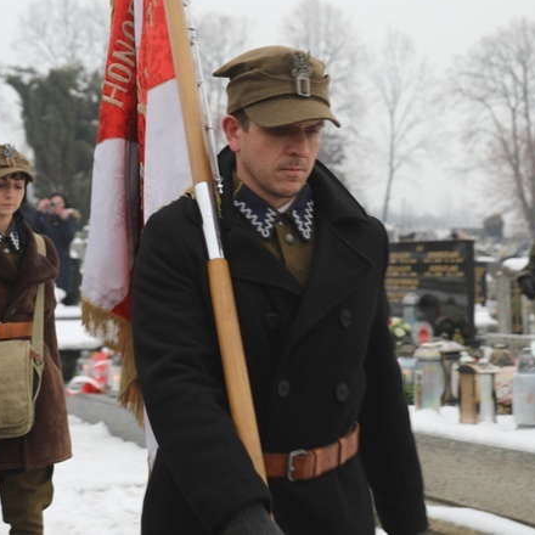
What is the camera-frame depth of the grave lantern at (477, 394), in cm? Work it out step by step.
Opposite edges: (475, 364), (476, 424)
Actual size across the line of sight ≈ 35.5 cm
Size in pixels = √((476 − 475)² + (424 − 364)²) = 60 px
Focal length ≈ 1010 px
Distance = focal length × actual size ÷ size in pixels = 1010 × 35.5 ÷ 60 = 597.6 cm
